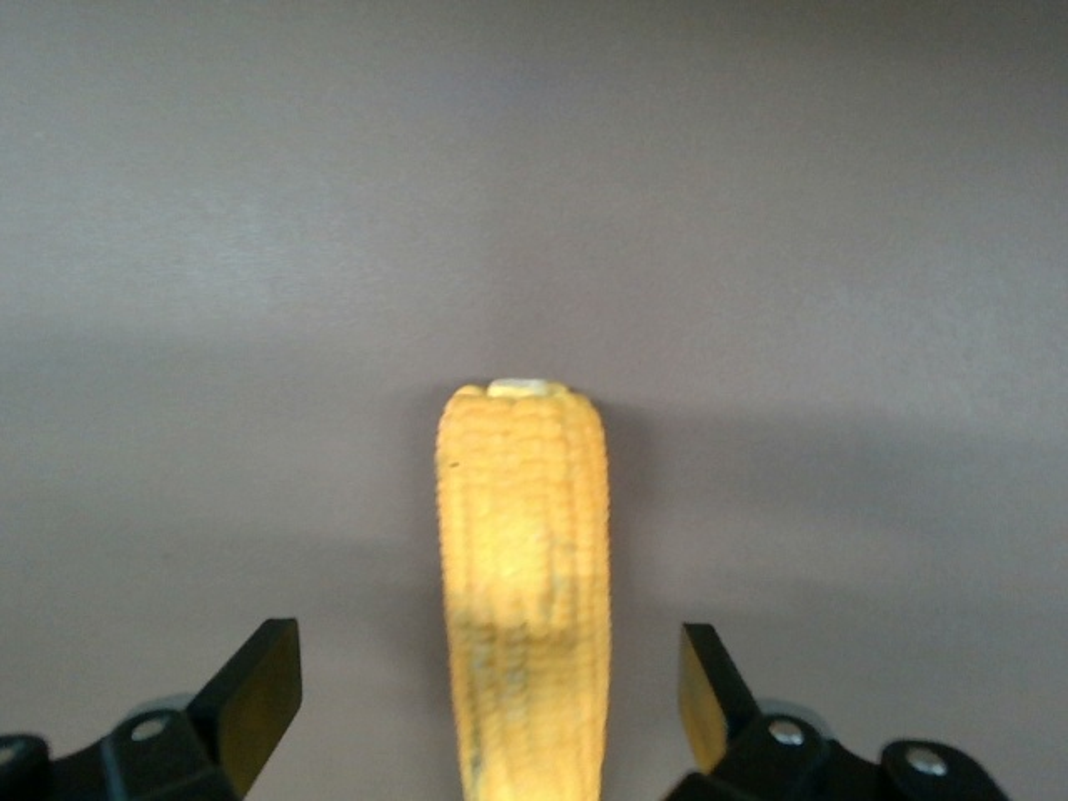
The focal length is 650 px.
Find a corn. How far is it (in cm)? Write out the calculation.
Location: (521, 443)
Edges: (444, 592), (607, 588)
Apparent size = √((607 - 444)² + (592 - 588)²) = 163 px
True size ≈ 4.7 cm
Distance from the camera = focal length · true size / apparent size = 650 · 4.7 / 163 = 18.7 cm
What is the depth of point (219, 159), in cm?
21.3
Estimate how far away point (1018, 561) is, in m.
0.214
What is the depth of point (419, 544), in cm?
22.3
